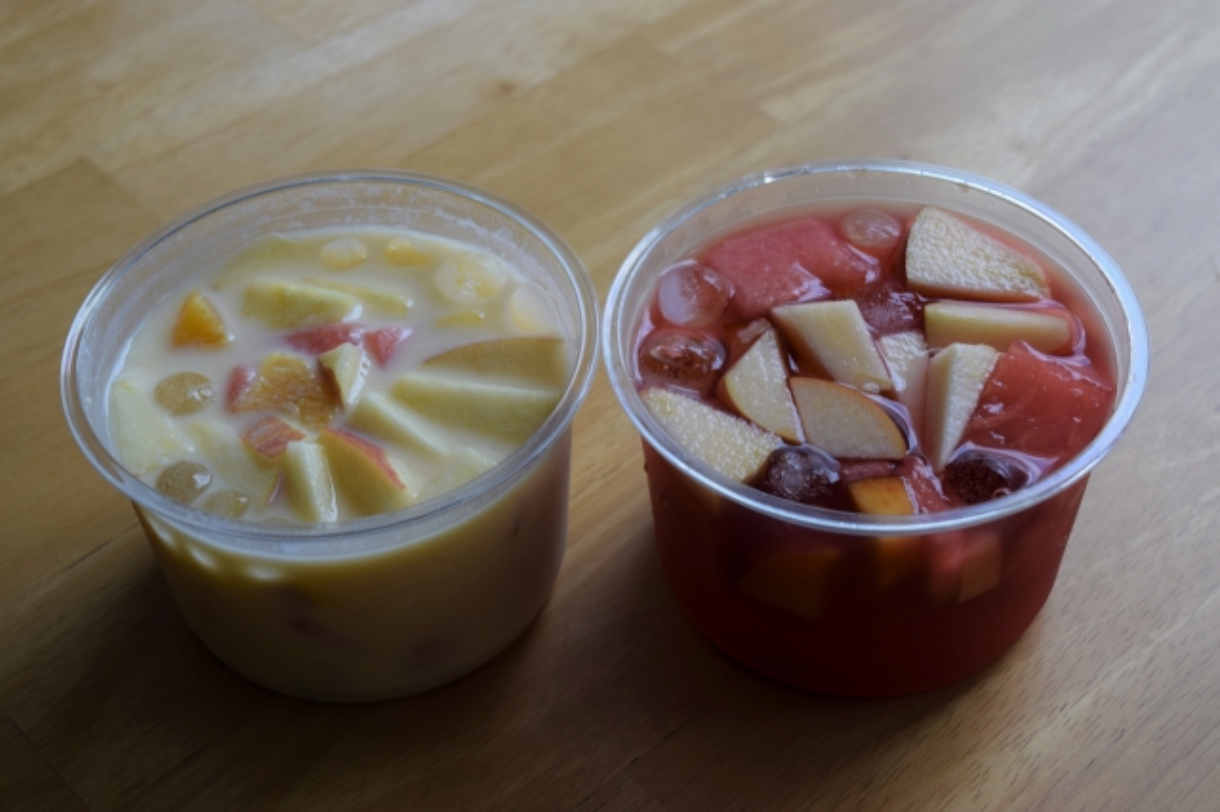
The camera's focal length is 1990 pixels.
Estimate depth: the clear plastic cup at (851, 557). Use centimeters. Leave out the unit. 39.6
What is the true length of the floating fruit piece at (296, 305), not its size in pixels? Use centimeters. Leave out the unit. 2.7
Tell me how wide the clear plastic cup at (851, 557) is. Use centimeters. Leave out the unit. 11.2
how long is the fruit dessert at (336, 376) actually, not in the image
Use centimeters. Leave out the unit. 10.2
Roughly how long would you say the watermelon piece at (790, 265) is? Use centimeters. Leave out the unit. 3.9
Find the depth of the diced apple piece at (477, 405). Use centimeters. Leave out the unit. 43.1
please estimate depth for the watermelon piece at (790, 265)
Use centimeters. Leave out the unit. 44.8
